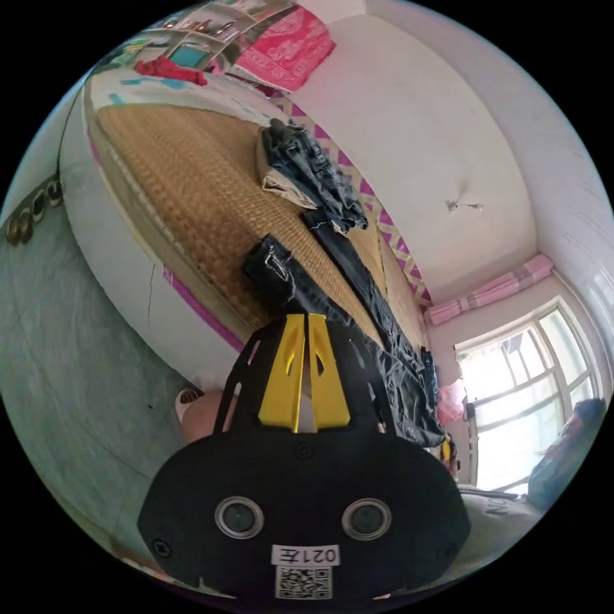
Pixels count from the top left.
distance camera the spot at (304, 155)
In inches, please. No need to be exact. It's 15 inches away.
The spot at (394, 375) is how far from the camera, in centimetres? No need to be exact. That's 60 centimetres.
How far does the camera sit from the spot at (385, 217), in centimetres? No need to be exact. 218 centimetres, roughly.
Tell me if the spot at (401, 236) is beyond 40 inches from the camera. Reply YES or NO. YES.
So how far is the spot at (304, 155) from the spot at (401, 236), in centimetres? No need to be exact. They're about 241 centimetres apart.
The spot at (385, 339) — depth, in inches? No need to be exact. Around 26 inches.
